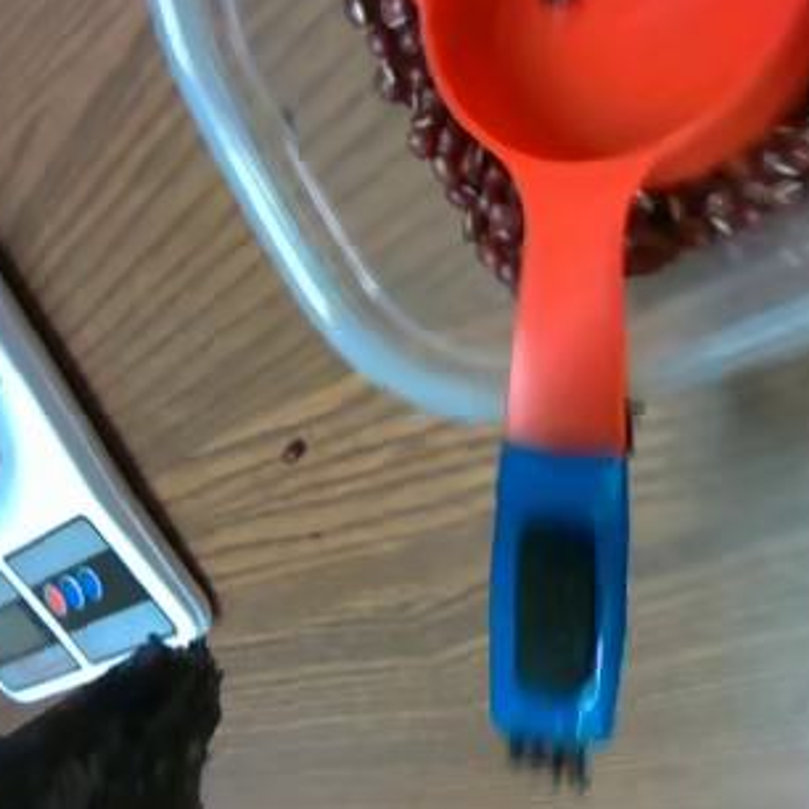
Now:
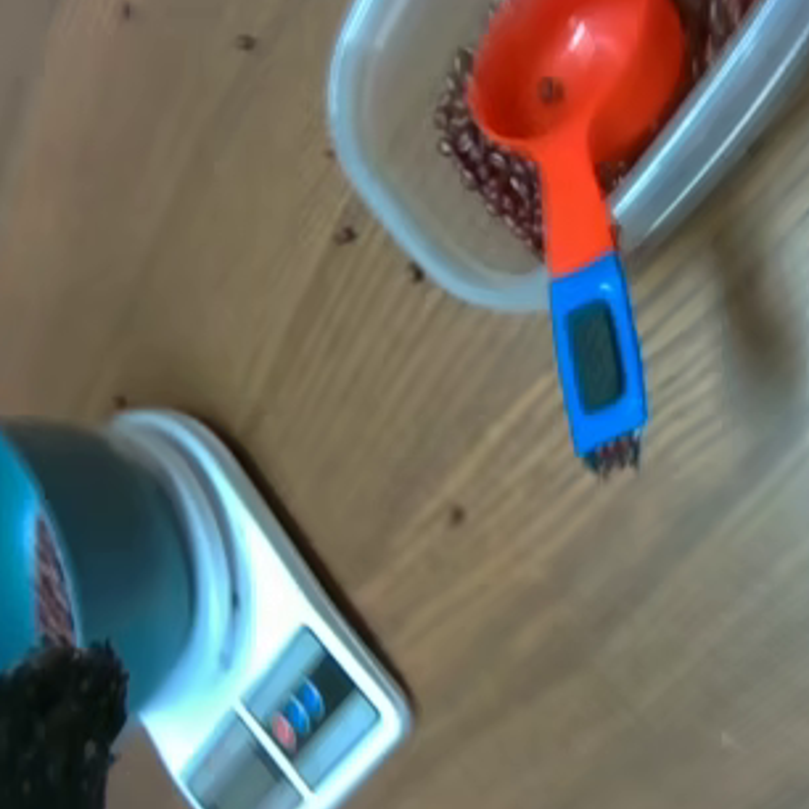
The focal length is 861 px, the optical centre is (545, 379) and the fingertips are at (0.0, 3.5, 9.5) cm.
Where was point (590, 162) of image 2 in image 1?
[621, 245]
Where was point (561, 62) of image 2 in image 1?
out of view
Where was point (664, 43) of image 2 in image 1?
[800, 54]
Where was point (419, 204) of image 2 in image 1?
[295, 155]
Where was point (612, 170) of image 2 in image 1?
[653, 210]
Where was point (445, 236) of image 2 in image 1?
[334, 220]
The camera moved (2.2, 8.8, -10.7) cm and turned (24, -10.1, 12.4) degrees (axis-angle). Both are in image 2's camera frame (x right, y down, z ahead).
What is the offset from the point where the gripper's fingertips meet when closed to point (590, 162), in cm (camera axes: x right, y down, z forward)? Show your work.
In image 1: (621, 245)
Lens distortion: small
Without the rotation = (621, 245) rotated by (-24, 10.1, -12.4) degrees = (790, 580)
Parallax in y = 580 − 162 = 418 px
Pixels from centre = 580 − 379 = 201 px
Depth = (focal length × move down − pixels from centre × move ahead) / parallax = (861 × 8.8 − 201 × (-10.7)) / 418 = (7576.8 − (-2150.7)) / 418 = 9727.5 / 418 = 23.3 cm
Right of the camera = (x − centre x) × depth / focal length = (590 − 545) × 23.3 / 861 = 1.2 cm
Down from the camera = (y − centre y) × depth / focal length = (162 − 379) × 23.3 / 861 = -5.9 cm
Offset = (right, down, depth) − fingertips = (1.2, -5.9, 23.3) − (0.0, 3.5, 9.5) = (1.2, -9.4, 13.8) cm
Would the fingertips close on that exact spot? no
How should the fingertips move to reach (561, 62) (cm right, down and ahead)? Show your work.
In image 1: out of view, so can't triangulate
Depth by eye ≈ 27.9 cm
Right of the camera = (x − centre x) × depth / focal length = (561 − 545) × 27.9 / 861 = 0.5 cm
Down from the camera = (y − centre y) × depth / focal length = (62 − 379) × 27.9 / 861 = -10.3 cm
Offset = (right, down, depth) − fingertips = (0.5, -10.3, 27.9) − (0.0, 3.5, 9.5) = (0.5, -13.8, 18.4) cm
Would the fingertips close on that exact spot? no
